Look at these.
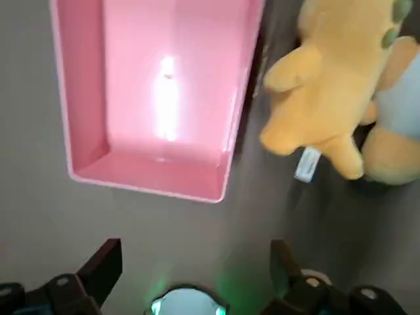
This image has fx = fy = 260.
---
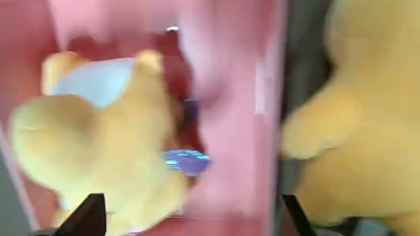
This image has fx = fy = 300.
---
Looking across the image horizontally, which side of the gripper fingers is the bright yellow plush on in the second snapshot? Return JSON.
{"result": "left"}
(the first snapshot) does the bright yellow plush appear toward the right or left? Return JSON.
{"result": "right"}
